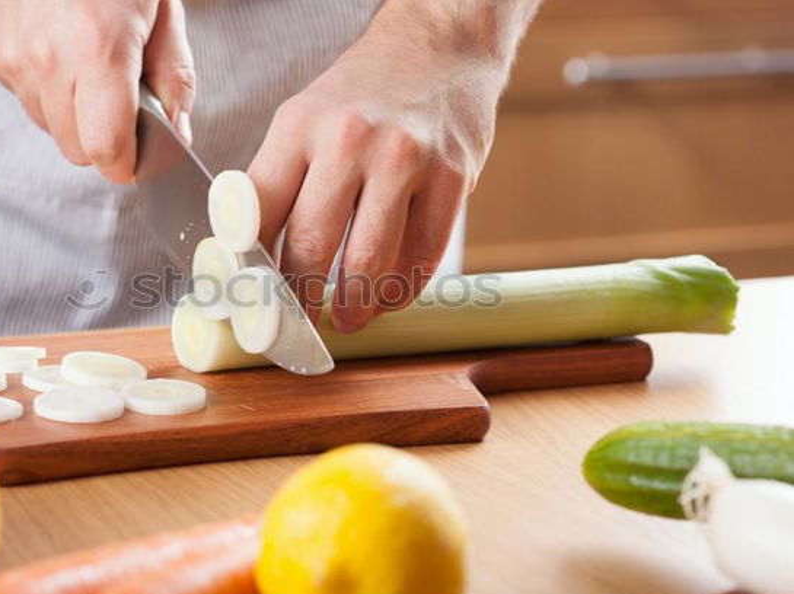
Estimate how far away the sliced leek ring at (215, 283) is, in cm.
97.6
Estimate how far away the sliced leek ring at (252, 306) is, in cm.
95.0
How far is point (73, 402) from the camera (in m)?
0.905
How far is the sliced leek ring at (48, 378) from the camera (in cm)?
94.5
